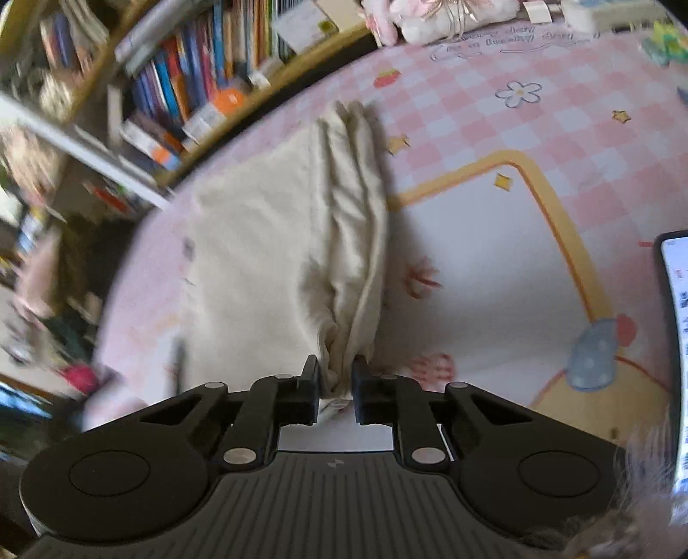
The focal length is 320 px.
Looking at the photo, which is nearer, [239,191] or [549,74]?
[549,74]

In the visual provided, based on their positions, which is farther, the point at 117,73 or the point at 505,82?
the point at 117,73

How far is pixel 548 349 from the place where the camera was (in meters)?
0.136

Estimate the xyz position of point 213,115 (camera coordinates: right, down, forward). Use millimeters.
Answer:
(-219, -313, 502)

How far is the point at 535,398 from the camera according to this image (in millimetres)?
131

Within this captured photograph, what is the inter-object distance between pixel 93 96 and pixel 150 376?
2.047 feet

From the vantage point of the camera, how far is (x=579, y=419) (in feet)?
0.369

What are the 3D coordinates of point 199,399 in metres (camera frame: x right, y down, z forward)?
(-0.035, 0.030, 0.076)

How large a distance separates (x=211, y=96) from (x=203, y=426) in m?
0.633

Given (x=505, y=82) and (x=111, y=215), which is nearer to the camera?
(x=505, y=82)

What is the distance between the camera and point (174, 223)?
53.5 centimetres

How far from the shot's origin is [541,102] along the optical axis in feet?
0.613

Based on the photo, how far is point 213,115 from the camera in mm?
502

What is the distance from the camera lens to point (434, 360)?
0.570ft

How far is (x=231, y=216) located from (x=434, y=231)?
0.220m

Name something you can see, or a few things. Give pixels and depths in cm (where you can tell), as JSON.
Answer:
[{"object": "pink checked mat", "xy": [494, 120], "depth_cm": 21.0}, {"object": "cream garment", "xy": [267, 240], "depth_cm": 27.6}, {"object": "lit phone", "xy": [675, 344]}]

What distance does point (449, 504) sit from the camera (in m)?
0.043

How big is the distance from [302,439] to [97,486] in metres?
0.177
